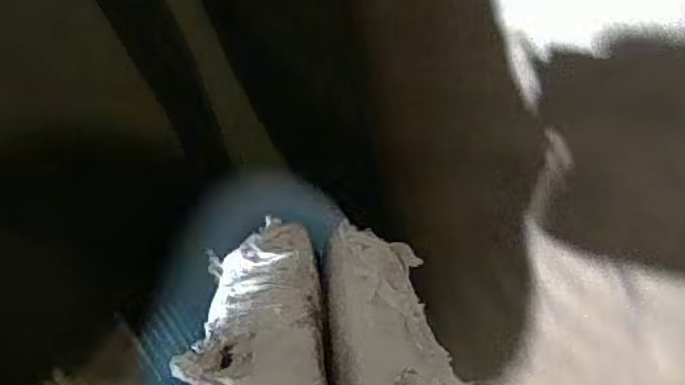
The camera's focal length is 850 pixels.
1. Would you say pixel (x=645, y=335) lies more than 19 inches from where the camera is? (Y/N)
N.
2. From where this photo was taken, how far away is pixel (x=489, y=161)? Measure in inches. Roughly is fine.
About 9 inches.
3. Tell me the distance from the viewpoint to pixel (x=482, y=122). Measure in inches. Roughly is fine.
Pixel (x=482, y=122) sits about 9 inches away.
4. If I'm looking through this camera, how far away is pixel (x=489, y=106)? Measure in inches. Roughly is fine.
It's about 9 inches away.
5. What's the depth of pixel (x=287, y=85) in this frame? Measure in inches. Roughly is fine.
Approximately 8 inches.
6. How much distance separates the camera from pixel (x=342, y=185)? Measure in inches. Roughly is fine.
Its depth is about 9 inches.
